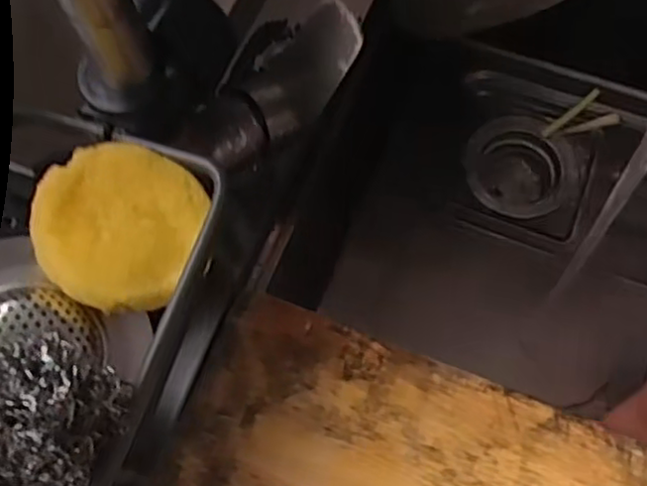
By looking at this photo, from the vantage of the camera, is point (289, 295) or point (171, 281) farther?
point (289, 295)

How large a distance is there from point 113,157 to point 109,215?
0.072 ft

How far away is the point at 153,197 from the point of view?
25.2 centimetres

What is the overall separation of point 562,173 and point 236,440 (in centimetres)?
43.2

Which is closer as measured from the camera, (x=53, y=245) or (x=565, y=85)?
(x=53, y=245)

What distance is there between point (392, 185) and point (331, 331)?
309 mm

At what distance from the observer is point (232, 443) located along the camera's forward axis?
34.3 centimetres

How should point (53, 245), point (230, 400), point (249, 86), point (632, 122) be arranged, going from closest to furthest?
point (53, 245) → point (230, 400) → point (249, 86) → point (632, 122)

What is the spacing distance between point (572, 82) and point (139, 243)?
527mm

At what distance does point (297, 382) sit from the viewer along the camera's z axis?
353 millimetres

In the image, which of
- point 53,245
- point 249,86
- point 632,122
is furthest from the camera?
point 632,122

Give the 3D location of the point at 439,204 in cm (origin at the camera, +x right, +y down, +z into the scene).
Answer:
(10.6, -3.5, 62.1)

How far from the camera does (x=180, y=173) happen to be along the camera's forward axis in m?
0.257

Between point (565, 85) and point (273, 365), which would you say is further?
point (565, 85)

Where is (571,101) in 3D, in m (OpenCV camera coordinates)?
(0.238, -0.136, 0.651)

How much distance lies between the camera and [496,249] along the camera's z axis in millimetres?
609

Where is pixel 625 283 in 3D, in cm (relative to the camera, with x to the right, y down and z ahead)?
(26.2, 3.5, 58.8)

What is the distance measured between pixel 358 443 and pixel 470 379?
6.6cm

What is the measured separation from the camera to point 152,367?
0.227m

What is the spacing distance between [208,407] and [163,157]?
15.0 centimetres

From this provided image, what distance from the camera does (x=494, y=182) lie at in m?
0.682

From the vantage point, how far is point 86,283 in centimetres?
23.6

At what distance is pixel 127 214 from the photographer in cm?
24.7
